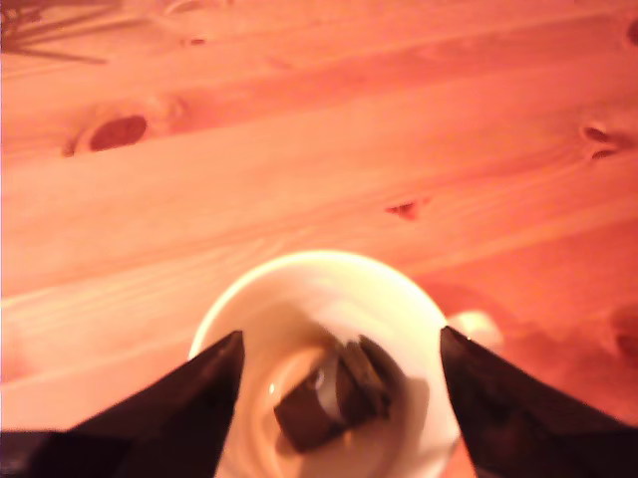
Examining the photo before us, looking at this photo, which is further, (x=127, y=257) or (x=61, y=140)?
(x=61, y=140)

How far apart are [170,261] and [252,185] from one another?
6.7 cm

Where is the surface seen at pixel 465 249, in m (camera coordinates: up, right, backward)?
(-0.004, 0.080, -0.252)

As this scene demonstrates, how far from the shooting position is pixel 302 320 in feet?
0.600

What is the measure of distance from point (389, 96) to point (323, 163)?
0.260 feet

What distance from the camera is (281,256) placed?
248mm

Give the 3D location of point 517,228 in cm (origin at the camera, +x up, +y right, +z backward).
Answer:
(0.8, 11.2, -25.9)

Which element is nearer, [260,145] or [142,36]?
[260,145]

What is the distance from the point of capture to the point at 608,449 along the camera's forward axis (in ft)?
0.194

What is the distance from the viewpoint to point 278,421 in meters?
0.194

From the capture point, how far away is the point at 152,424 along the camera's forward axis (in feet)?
0.261

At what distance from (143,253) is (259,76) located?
161 mm

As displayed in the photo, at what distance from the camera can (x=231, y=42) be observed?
35.2 centimetres

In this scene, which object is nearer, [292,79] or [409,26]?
[292,79]

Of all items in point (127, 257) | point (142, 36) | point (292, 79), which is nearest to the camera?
point (127, 257)

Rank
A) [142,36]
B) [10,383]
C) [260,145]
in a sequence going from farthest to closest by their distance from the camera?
[142,36] → [260,145] → [10,383]

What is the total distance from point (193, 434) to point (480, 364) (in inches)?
2.51

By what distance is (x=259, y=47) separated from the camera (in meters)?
0.348

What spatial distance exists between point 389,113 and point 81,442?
0.286m

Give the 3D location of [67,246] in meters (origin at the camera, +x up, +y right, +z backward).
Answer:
(-0.002, -0.141, -0.250)

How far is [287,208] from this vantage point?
0.872 ft

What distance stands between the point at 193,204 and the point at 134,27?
0.191 m

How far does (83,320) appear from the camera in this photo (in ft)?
0.745
